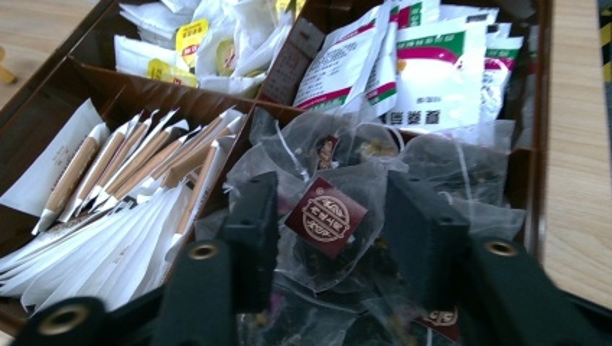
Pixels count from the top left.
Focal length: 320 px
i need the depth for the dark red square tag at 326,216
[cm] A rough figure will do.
Approximately 10 cm
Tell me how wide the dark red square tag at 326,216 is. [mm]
Approximately 20 mm
